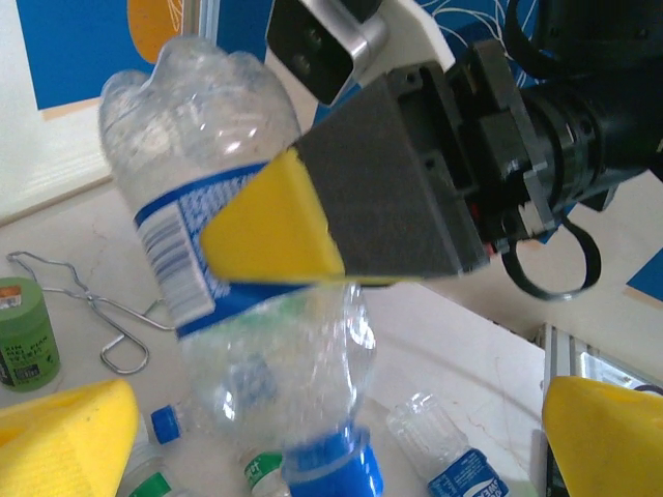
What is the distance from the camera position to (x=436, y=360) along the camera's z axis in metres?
0.55

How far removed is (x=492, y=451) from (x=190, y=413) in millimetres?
340

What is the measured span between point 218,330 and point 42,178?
59.9cm

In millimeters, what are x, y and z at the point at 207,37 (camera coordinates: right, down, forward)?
(-209, -353, 678)

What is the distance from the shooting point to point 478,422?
49.1 cm

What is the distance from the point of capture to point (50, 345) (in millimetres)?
377

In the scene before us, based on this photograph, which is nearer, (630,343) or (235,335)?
(235,335)

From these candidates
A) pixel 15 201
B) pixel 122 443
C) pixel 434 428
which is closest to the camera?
pixel 122 443

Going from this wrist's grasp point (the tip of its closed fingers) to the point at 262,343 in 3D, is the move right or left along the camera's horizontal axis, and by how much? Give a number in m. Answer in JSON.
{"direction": "left", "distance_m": 0.022}

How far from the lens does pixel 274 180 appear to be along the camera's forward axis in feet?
0.34

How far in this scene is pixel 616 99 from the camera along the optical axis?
16.1 centimetres

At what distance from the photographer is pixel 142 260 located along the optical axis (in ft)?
1.78

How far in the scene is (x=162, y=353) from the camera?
45.1 cm

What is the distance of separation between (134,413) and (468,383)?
1.686ft

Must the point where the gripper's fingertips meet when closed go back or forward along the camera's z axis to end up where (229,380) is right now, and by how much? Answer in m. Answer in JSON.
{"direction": "forward", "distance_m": 0.029}

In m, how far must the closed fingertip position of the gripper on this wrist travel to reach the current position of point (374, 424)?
0.40

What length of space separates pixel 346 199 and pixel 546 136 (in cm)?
9.4

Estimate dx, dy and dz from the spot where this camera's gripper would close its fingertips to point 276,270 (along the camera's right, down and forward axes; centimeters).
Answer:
(-1.6, -2.9, 1.2)

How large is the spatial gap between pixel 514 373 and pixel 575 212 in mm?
244

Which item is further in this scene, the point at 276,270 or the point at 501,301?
the point at 501,301

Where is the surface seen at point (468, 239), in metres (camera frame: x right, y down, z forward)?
(0.039, -0.002, 0.115)

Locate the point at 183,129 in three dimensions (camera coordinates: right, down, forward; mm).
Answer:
(-44, -35, 121)

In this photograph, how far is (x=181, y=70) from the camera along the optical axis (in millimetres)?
126

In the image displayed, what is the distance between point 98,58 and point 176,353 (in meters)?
0.42

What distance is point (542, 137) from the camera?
0.489 feet

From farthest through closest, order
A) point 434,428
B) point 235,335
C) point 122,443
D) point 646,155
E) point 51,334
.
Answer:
point 434,428
point 51,334
point 646,155
point 235,335
point 122,443

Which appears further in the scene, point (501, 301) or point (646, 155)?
point (501, 301)
